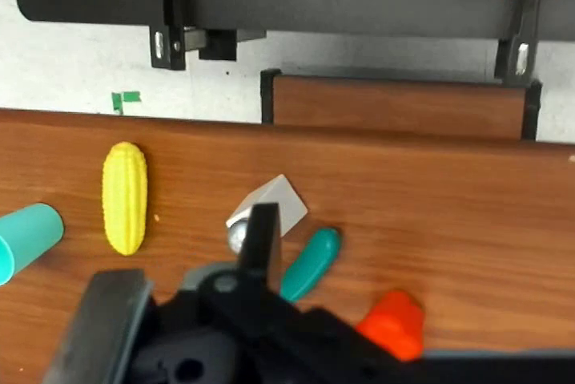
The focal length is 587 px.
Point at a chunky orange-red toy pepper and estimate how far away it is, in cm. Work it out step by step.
Pixel: (397, 325)
Opposite edges: (373, 305), (423, 341)
Span in pixels = √((423 − 373)² + (341 − 305)²) = 62 px
Physical span ≈ 4.1 cm
Depth = focal length × physical span ÷ span in pixels = 587 × 4.1 ÷ 62 = 38.8 cm
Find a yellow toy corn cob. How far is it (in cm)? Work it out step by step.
Pixel: (125, 200)
Opposite edges: (124, 142), (124, 255)
Span in pixels = 255 − 142 = 113 px
Physical span ≈ 9.2 cm
Depth = focal length × physical span ÷ span in pixels = 587 × 9.2 ÷ 113 = 47.8 cm
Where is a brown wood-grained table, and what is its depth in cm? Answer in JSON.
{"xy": [449, 190], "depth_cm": 42.2}
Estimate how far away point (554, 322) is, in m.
0.430
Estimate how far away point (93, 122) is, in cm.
49.0
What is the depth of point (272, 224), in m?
0.141
